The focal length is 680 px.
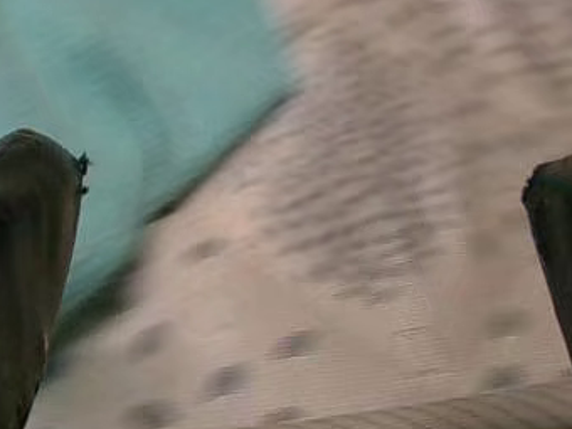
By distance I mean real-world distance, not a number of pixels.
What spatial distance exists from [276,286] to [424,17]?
0.126m

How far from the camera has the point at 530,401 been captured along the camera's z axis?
15.5cm

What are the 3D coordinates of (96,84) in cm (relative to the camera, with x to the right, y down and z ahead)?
(-5.0, -3.4, 17.7)

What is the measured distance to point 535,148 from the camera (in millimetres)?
205

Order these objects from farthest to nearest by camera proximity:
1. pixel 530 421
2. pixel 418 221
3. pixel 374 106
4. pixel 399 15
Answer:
pixel 399 15, pixel 374 106, pixel 418 221, pixel 530 421

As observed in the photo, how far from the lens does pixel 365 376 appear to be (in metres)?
0.150

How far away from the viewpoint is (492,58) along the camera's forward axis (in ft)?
0.750

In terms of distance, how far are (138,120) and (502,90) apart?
11.7cm

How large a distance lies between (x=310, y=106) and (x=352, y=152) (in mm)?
19

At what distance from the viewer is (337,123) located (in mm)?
197

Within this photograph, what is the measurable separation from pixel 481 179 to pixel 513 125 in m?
0.028

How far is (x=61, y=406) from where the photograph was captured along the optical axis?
0.133 meters

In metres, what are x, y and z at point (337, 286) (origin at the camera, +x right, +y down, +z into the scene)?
(0.012, 0.016, 0.163)

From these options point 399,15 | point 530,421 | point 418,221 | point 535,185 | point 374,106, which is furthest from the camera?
point 399,15

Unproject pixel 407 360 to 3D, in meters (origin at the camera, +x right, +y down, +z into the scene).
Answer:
(0.026, 0.031, 0.155)

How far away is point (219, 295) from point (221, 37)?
0.288ft

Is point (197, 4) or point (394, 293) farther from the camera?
point (197, 4)

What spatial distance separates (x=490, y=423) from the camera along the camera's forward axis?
0.493 ft

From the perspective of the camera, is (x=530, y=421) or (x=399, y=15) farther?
(x=399, y=15)

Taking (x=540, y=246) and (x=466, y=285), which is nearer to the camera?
(x=540, y=246)

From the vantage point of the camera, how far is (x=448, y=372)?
0.155 meters

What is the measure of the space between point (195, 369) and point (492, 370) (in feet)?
0.213

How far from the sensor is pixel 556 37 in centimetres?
24.2
